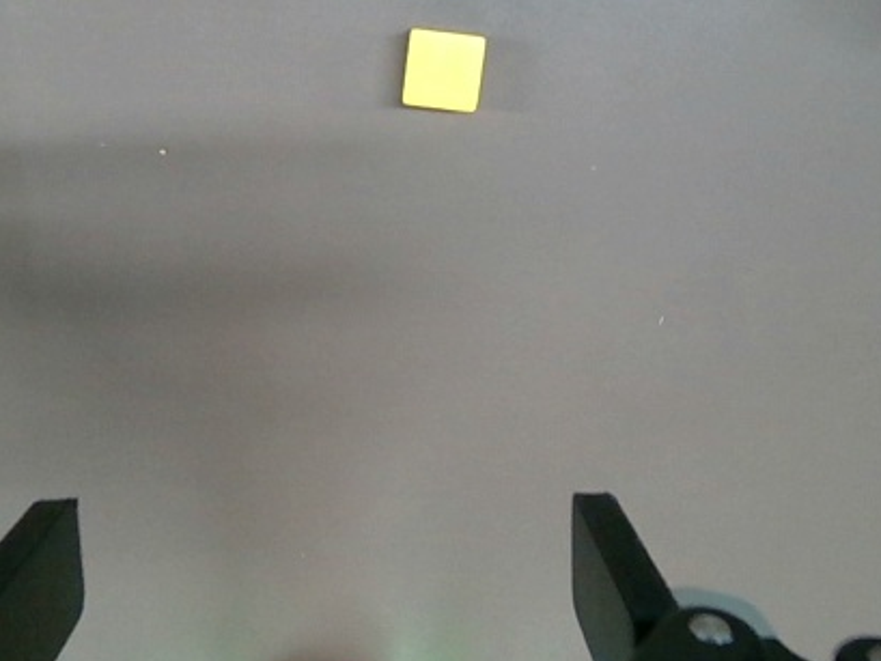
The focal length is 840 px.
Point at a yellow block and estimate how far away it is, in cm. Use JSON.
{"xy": [442, 63], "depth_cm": 55.1}
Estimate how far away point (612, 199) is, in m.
0.611
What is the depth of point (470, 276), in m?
0.629
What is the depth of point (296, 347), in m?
0.648
